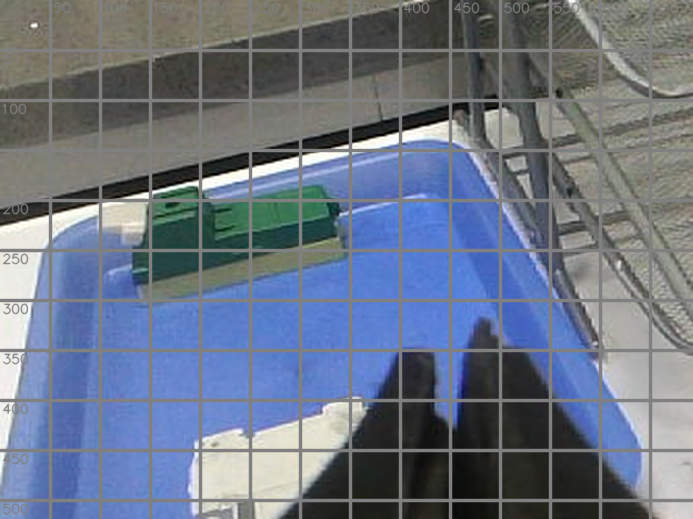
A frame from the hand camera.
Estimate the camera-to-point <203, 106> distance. 27.5 inches
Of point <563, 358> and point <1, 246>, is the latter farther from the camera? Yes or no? yes
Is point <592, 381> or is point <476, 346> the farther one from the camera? point <592, 381>
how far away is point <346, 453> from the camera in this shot 3.8 inches
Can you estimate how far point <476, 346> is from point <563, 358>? 13.6 inches
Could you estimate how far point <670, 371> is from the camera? 18.6 inches
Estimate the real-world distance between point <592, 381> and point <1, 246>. 16.6 inches
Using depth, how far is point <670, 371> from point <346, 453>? 16.1 inches
